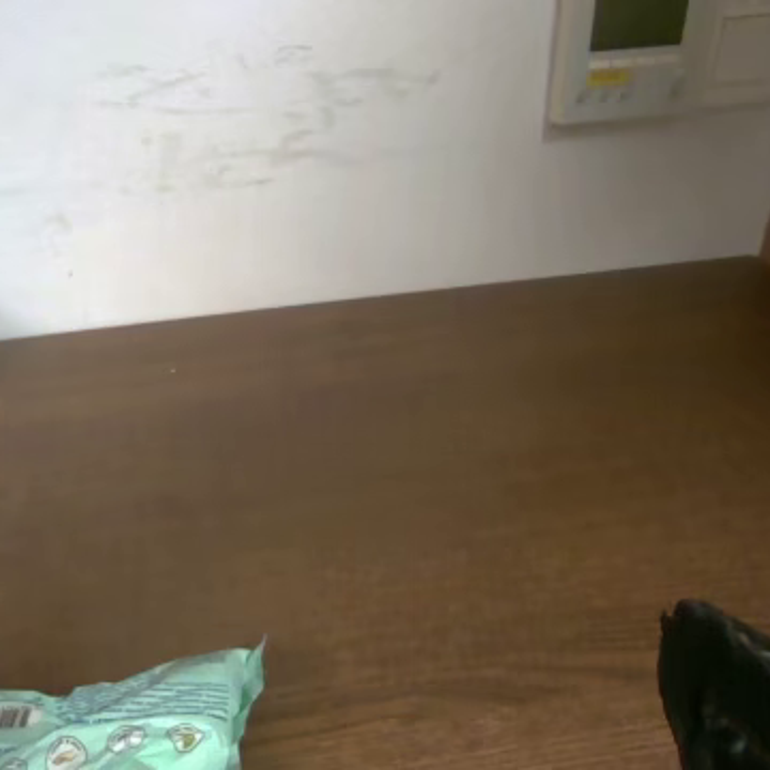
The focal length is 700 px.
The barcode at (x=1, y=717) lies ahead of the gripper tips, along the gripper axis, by 102 mm.
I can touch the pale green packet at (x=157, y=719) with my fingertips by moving 48 mm left, 120 mm down and 85 mm forward.
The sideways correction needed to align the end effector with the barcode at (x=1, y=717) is 110 mm left.
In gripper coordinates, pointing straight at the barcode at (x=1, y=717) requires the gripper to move down.
